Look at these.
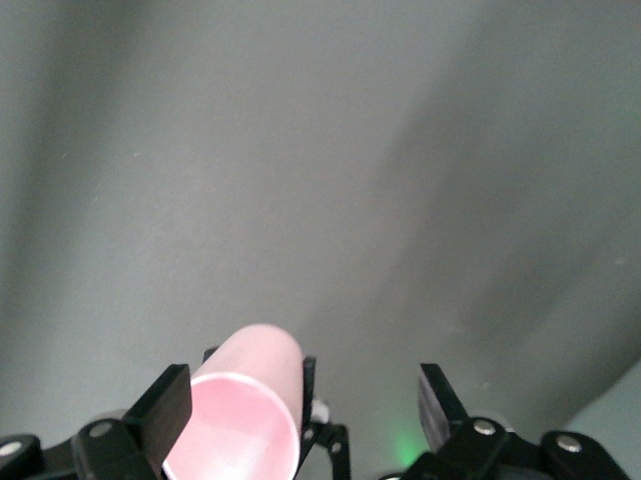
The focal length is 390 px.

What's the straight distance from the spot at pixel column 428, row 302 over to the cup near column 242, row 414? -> 480 millimeters.
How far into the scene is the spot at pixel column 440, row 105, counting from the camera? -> 547 millimeters.
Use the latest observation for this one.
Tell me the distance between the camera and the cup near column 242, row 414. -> 250 millimeters.
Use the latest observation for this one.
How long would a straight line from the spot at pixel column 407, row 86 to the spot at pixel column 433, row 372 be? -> 484 millimeters.
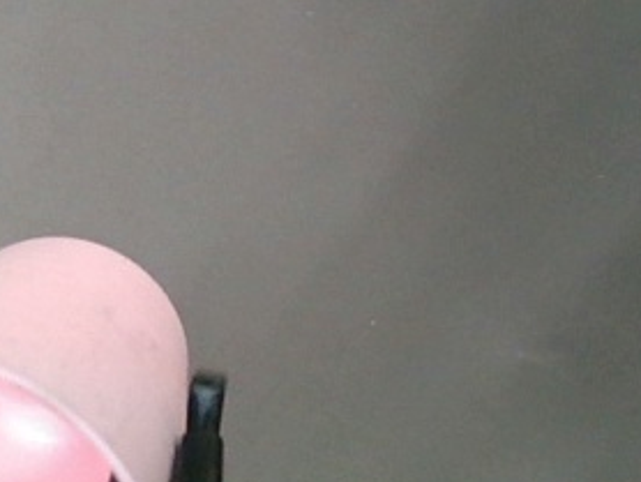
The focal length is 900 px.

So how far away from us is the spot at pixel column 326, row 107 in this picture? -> 567 millimeters.
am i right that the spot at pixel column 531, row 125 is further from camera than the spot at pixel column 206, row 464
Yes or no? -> Yes.
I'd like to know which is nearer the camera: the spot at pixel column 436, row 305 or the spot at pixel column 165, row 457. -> The spot at pixel column 165, row 457.
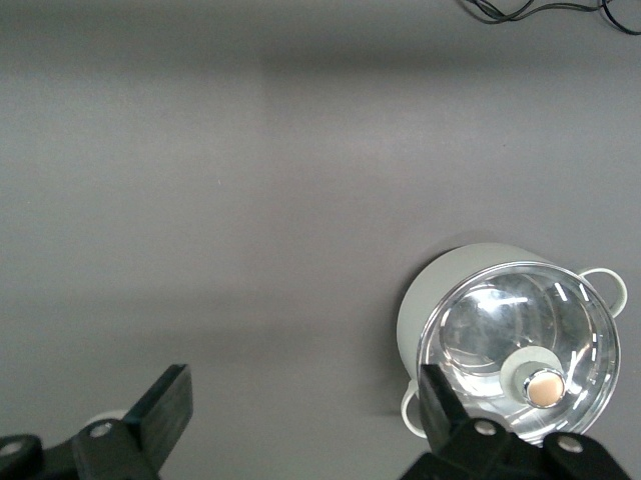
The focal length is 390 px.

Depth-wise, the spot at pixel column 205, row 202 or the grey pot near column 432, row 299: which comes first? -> The grey pot near column 432, row 299.
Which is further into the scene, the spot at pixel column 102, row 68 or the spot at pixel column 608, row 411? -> The spot at pixel column 608, row 411.
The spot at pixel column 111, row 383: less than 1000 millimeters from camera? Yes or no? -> Yes.
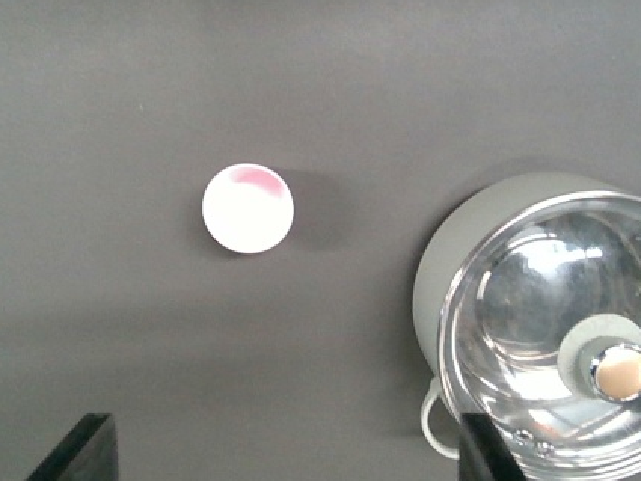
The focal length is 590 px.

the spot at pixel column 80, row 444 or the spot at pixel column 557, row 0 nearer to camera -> The spot at pixel column 80, row 444.
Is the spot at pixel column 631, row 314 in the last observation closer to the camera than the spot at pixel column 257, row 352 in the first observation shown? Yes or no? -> No.
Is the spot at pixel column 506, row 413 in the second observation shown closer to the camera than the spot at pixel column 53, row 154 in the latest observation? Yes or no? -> No.
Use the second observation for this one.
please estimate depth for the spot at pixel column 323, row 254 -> 613 millimeters.
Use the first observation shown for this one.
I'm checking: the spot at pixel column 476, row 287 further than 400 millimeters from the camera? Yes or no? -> Yes.
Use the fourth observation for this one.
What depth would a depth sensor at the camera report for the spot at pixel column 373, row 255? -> 592 millimeters.
